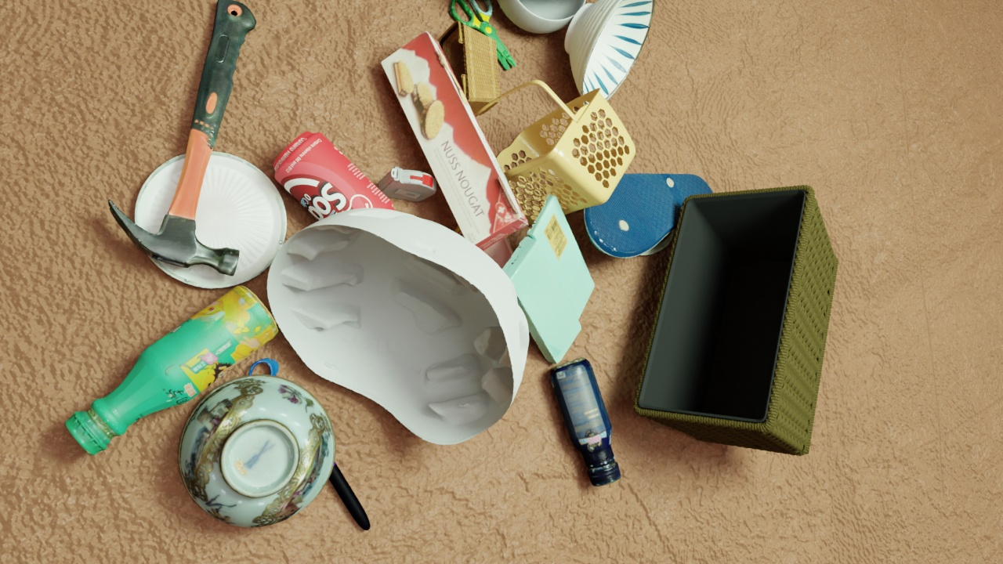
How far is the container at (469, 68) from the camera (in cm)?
94.8
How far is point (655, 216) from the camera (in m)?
0.996
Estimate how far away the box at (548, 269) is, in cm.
89.9
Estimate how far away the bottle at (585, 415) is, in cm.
91.8
